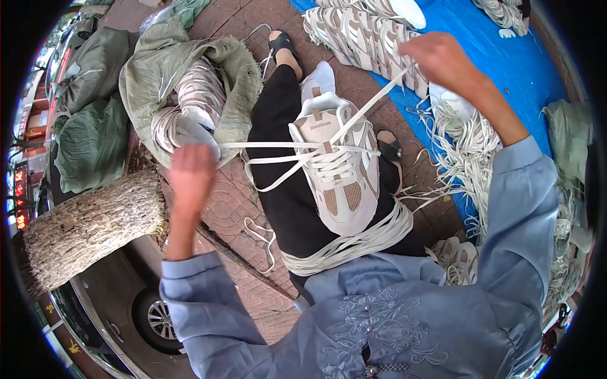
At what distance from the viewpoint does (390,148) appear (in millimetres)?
584

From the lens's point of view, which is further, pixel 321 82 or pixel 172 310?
pixel 321 82

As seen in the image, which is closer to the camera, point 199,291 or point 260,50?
point 199,291

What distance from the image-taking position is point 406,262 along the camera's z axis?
312 millimetres

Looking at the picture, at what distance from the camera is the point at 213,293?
0.288 m

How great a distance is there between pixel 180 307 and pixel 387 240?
37.7 cm

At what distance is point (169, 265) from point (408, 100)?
793 millimetres

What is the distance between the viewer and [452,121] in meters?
0.516

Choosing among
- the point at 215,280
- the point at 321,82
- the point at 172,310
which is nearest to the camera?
the point at 172,310

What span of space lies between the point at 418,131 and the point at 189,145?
0.685 metres

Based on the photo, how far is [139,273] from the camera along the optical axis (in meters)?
1.287

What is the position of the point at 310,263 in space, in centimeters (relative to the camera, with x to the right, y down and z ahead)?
(1.2, 15.8, 38.7)

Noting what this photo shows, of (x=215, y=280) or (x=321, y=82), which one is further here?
(x=321, y=82)

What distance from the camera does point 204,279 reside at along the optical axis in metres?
0.277

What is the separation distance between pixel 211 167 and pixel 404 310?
1.069 feet

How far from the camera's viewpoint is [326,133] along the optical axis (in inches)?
11.75

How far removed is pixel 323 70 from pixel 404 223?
20.90 inches

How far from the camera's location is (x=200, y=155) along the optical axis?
24.7cm

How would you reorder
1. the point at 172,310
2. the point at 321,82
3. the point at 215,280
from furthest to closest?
1. the point at 321,82
2. the point at 215,280
3. the point at 172,310

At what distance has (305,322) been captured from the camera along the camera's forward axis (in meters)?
0.248

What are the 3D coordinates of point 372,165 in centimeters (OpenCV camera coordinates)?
(11.8, -4.0, 32.0)

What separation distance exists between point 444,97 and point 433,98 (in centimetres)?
5.2

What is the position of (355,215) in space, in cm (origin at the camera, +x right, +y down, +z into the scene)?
(7.8, 4.0, 28.4)
